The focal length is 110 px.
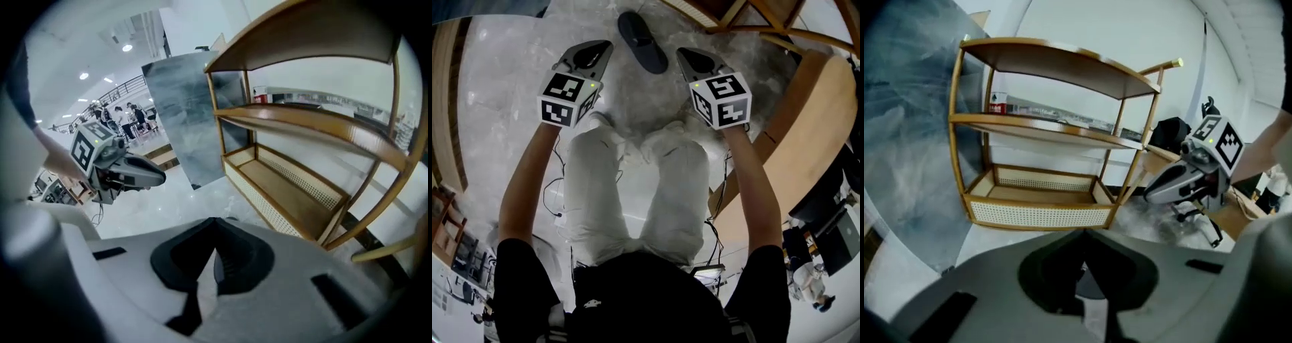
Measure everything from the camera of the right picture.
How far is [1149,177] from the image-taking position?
0.861 meters

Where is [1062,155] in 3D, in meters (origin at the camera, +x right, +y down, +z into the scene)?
(-0.086, -0.086, 0.639)

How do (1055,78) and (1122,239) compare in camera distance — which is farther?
(1055,78)

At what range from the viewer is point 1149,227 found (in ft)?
2.082

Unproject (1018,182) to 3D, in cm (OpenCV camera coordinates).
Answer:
(-35.3, 6.4, 63.9)

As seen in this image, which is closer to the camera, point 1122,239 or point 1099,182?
point 1122,239

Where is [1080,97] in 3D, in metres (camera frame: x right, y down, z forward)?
(0.012, -0.460, 0.637)

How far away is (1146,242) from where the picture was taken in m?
0.066

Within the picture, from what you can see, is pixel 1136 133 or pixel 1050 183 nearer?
pixel 1050 183

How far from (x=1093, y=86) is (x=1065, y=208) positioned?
0.538m

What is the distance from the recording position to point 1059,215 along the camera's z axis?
0.438m

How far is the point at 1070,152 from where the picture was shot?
61.8 centimetres

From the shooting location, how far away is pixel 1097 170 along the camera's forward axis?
2.409 ft

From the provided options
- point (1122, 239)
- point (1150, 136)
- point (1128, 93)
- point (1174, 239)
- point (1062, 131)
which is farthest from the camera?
point (1150, 136)

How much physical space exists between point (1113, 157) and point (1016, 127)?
0.554 m

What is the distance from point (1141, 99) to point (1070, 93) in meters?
0.555

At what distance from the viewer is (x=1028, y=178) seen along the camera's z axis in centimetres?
64.1

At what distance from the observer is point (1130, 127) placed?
833 mm

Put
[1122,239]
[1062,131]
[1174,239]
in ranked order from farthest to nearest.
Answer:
[1174,239], [1062,131], [1122,239]

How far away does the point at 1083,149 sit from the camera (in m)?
0.620

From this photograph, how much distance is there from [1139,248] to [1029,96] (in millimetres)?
769

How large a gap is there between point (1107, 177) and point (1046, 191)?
1.358 ft

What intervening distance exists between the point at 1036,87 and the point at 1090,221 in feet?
2.534
